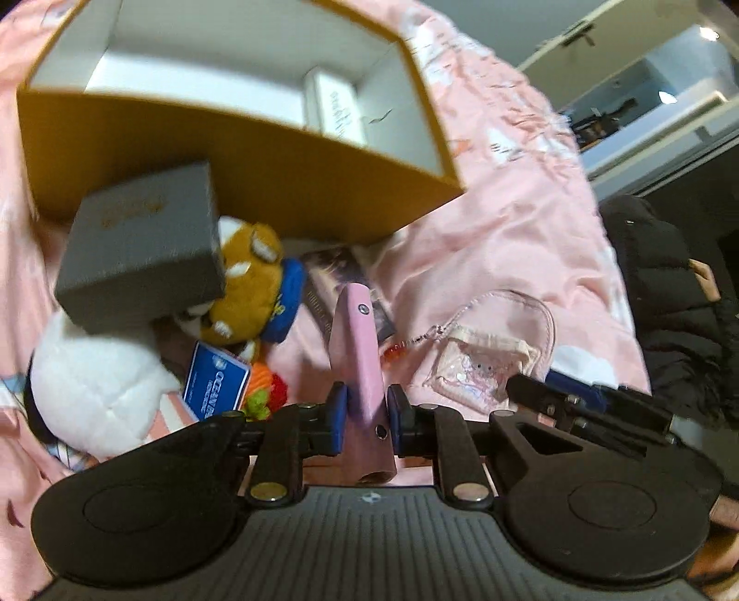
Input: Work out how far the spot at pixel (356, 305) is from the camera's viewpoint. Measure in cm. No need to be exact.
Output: ~16 cm.
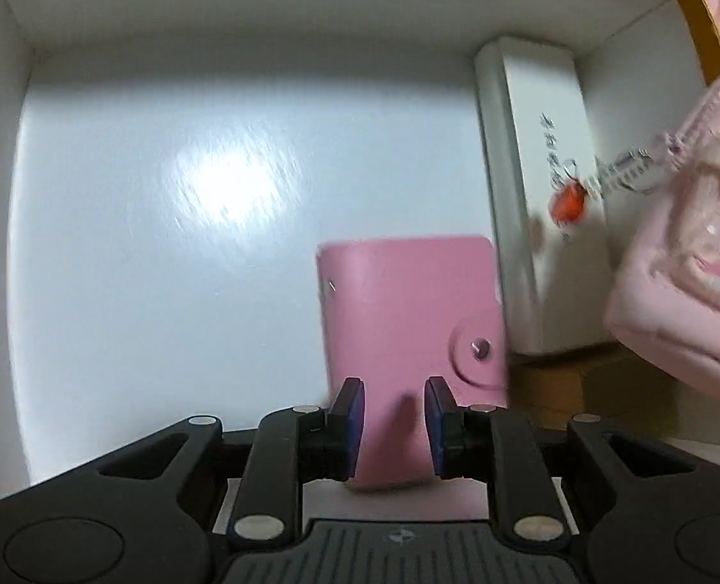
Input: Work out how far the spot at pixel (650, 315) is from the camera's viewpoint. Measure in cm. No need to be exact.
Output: ~12 cm.
